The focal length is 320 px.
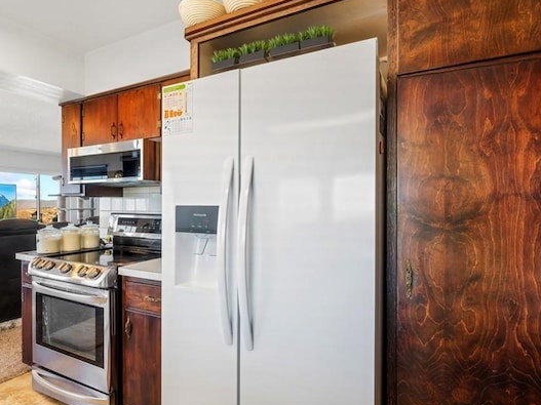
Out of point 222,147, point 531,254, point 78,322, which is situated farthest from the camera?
point 78,322

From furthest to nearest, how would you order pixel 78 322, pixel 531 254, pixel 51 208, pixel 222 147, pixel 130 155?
1. pixel 51 208
2. pixel 130 155
3. pixel 78 322
4. pixel 222 147
5. pixel 531 254

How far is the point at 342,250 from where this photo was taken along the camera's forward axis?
1130mm

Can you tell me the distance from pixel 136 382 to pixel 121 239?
3.80 ft

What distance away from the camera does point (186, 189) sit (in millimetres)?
1432

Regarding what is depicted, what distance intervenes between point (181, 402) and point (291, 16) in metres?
1.81

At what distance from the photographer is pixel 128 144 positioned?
238 centimetres

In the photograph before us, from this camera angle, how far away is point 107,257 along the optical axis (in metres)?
2.17

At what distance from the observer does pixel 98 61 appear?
276cm

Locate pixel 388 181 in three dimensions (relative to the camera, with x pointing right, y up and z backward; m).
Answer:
(0.45, 0.08, -1.23)

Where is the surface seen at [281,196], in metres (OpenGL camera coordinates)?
(0.04, 0.02, -1.23)

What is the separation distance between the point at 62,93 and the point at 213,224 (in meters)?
2.39

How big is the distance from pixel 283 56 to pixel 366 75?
46cm

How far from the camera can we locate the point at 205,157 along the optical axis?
139 cm

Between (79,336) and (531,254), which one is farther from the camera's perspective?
(79,336)

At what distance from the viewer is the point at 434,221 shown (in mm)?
1157

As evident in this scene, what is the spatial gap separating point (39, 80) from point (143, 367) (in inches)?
91.7

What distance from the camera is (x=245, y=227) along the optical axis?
124 centimetres

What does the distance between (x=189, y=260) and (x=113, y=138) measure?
1650mm

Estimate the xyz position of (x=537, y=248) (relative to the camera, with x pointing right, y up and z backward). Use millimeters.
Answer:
(852, -148, -1049)

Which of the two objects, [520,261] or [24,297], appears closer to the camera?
[520,261]

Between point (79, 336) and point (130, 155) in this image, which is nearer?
point (79, 336)

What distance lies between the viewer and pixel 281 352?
1.23 m
